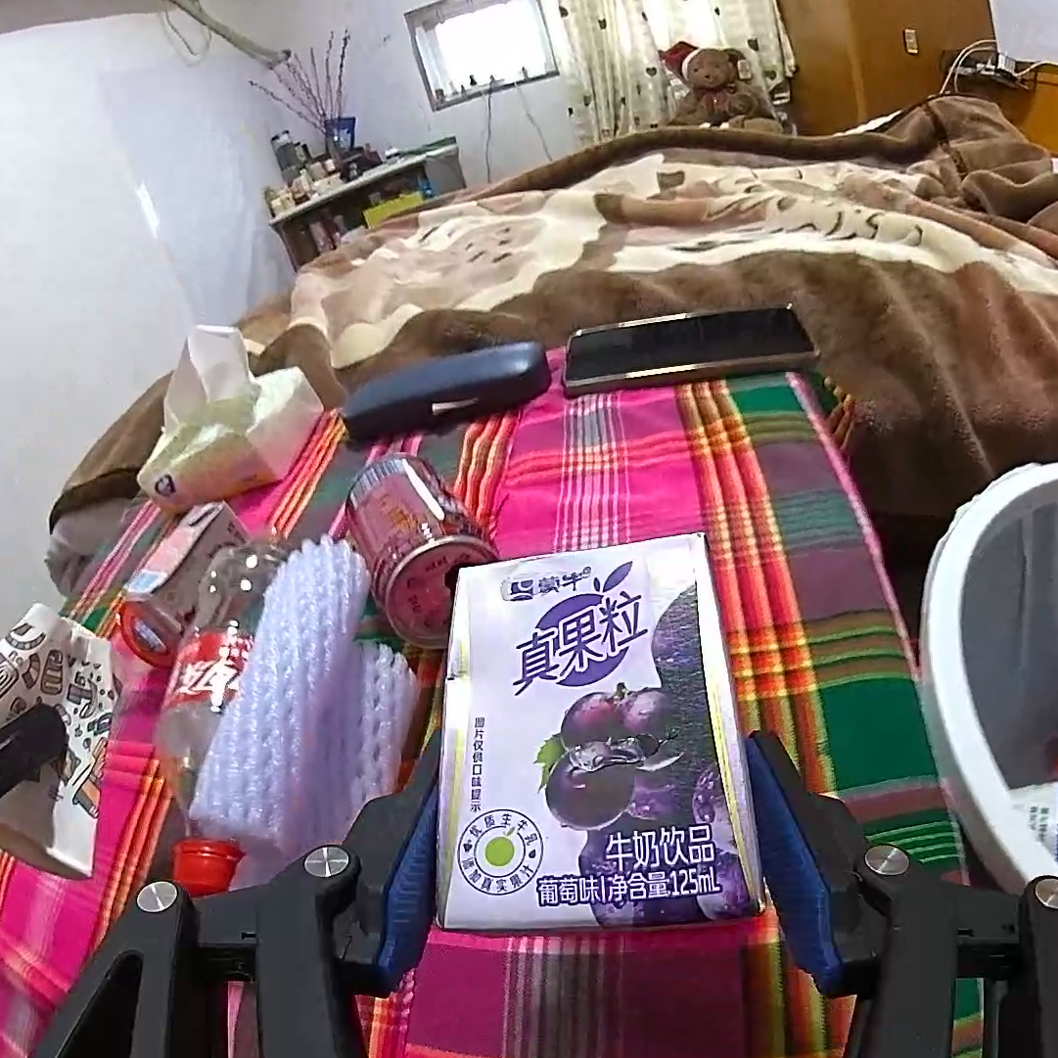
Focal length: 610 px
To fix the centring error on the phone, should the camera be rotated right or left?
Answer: right
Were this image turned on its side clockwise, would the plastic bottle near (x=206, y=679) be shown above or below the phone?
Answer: above
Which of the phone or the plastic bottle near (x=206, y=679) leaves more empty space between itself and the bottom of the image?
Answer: the phone
